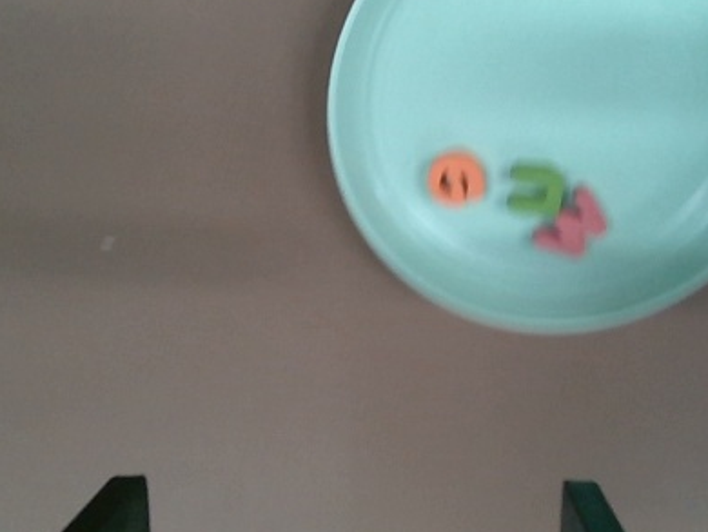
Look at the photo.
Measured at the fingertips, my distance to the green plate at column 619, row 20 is 219 mm.
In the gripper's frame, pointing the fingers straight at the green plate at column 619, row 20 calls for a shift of 100 mm to the right and 135 mm up.
